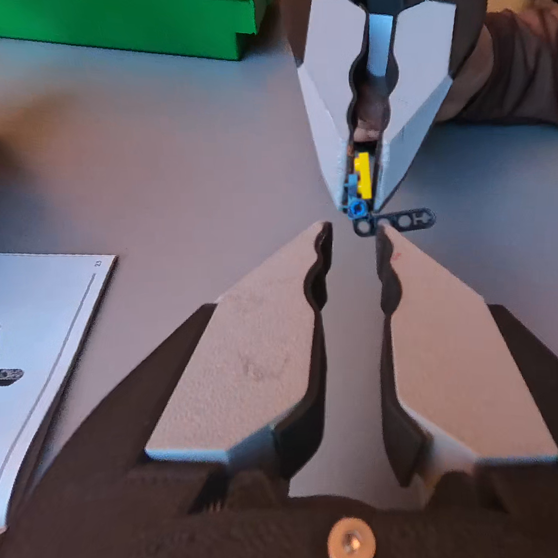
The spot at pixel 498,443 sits 6 centimetres from the camera.
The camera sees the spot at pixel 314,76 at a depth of 16 centimetres.
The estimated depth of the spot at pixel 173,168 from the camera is 27 centimetres.
